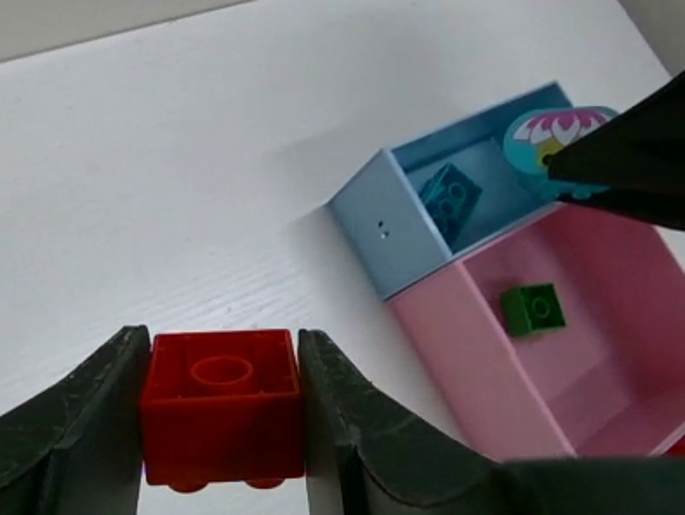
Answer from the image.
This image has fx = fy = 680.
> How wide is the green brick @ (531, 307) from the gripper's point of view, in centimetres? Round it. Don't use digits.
four centimetres
